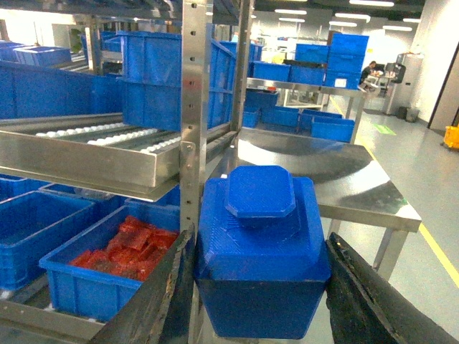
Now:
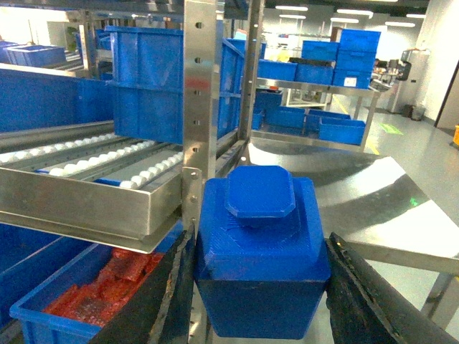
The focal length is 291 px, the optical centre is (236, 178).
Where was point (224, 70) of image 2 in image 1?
[217, 69]
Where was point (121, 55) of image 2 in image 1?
[130, 55]
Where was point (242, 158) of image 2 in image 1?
[231, 146]
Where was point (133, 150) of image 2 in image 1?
[139, 135]
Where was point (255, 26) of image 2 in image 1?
[245, 31]
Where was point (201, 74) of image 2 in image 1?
[194, 69]
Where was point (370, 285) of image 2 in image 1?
on the gripper
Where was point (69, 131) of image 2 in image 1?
[85, 119]
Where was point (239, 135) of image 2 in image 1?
[232, 127]
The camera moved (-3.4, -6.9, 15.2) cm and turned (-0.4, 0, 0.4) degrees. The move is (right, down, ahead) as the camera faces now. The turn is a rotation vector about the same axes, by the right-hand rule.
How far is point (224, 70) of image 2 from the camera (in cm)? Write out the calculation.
In image 1: (217, 69)
Lens distortion: small
With the camera's turn undone = (217, 69) rotated by (0.4, 0, -0.4) degrees = (216, 67)
Disparity in x = 216 - 224 = -8 px, too small to triangulate
Depth: about 93.5 cm
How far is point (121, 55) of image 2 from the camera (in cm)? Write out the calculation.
In image 1: (130, 55)
Lens distortion: small
With the camera's turn undone = (130, 55) rotated by (0.4, 0, -0.4) degrees = (129, 53)
Disparity in x = 129 - 121 = 8 px, too small to triangulate
Depth: about 86.9 cm
